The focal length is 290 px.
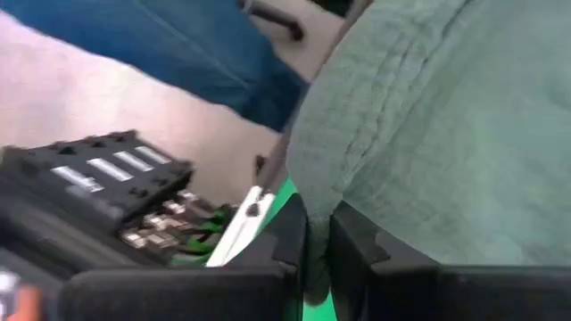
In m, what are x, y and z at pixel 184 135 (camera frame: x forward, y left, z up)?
(1.129, 0.396, 0.099)

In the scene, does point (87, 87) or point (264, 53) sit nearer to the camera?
point (264, 53)

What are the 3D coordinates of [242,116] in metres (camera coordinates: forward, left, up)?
(0.515, 0.077, 0.080)

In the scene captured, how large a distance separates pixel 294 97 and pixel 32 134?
1291mm

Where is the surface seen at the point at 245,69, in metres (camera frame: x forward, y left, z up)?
(0.439, 0.060, 0.139)

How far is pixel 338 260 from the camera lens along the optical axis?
0.084 meters

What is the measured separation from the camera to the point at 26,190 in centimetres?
25.2

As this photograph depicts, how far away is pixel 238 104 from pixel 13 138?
1309 mm

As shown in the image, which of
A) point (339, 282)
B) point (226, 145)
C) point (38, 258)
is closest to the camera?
point (339, 282)

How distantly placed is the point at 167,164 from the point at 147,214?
0.299 ft

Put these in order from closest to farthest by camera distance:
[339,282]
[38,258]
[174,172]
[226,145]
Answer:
[339,282] < [38,258] < [174,172] < [226,145]

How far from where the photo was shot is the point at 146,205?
12.30 inches

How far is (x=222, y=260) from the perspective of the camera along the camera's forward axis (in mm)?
203

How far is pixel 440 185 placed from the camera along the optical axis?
153 mm

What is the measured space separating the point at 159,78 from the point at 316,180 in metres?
0.424

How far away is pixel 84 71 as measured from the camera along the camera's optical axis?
3.673 ft

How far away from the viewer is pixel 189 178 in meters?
0.418

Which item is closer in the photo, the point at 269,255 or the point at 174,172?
the point at 269,255

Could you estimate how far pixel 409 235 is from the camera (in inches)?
5.89

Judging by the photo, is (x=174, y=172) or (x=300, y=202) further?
(x=174, y=172)

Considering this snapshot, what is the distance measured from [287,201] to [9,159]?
30.5cm

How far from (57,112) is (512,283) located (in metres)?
1.503

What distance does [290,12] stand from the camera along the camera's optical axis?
3.144ft
